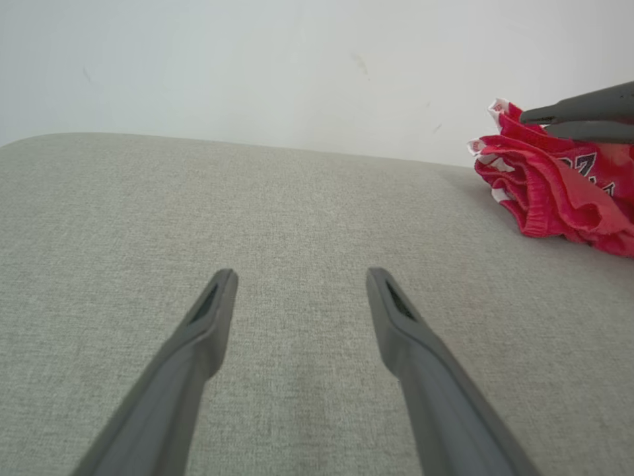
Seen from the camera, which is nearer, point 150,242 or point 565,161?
point 150,242

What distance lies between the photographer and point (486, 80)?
22.54 inches

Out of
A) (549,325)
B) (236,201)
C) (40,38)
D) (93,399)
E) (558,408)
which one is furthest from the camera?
(40,38)

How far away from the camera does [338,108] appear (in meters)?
0.573

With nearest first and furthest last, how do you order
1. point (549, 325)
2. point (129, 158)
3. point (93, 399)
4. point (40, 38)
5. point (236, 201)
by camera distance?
point (93, 399) < point (549, 325) < point (236, 201) < point (129, 158) < point (40, 38)

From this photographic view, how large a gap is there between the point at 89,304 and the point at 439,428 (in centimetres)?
18.9

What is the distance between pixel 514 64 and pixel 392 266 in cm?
53.1

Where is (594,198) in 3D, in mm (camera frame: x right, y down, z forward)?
(226, -32, 273)

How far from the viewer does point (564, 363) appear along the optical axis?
0.193 m

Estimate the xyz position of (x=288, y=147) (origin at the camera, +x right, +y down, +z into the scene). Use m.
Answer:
(-0.051, -0.166, 0.601)

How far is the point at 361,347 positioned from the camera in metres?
0.178

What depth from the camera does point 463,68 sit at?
558 mm

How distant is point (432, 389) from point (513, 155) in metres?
0.293

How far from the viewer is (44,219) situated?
0.227m

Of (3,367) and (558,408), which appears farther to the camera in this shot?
(558,408)

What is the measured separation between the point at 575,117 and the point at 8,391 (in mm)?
398

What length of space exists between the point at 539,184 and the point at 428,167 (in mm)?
145

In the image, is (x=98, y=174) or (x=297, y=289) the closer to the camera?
(x=297, y=289)

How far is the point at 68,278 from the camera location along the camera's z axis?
185 millimetres

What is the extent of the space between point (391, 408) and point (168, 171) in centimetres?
27.5

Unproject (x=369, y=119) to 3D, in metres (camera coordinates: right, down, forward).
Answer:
(0.093, -0.210, 0.590)

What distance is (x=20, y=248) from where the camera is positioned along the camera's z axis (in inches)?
7.87

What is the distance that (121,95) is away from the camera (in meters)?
0.523
